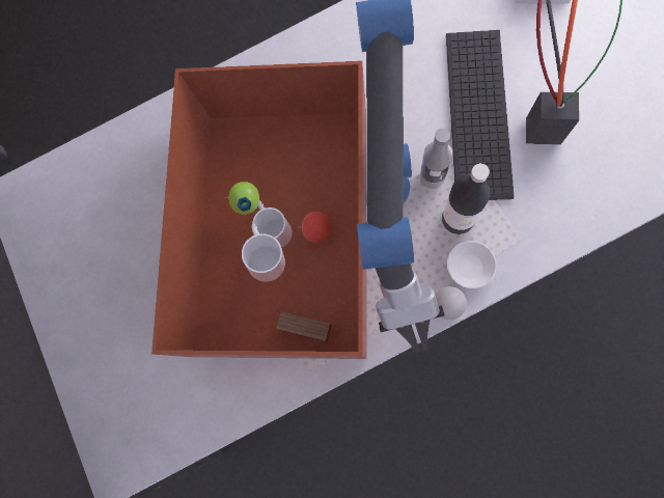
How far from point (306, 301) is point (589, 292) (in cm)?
132.9

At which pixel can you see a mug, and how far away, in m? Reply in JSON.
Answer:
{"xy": [273, 224], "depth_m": 1.284}

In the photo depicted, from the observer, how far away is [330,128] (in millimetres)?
1329

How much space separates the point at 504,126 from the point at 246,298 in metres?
0.727

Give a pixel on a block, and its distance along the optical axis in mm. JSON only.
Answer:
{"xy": [304, 327], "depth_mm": 1189}

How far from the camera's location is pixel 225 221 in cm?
130.2

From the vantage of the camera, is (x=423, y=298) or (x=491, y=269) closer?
(x=423, y=298)

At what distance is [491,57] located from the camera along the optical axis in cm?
131.5

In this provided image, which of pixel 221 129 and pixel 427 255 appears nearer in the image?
pixel 427 255

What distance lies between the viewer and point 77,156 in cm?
138.3

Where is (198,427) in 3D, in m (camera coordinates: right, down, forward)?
(-0.296, 0.398, 1.204)

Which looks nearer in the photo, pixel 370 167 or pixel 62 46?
pixel 370 167

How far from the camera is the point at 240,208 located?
115.3cm

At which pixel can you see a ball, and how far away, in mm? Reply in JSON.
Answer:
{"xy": [451, 302], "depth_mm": 1139}

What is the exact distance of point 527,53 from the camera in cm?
132.6

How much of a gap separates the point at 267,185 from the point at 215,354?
0.465 metres

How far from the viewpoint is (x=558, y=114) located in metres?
1.149

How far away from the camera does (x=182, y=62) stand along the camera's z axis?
2.458m

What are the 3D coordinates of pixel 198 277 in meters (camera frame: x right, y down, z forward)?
(-0.312, 0.067, 1.268)

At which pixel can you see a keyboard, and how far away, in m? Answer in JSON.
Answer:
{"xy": [479, 108], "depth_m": 1.285}

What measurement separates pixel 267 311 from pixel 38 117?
185.9 cm
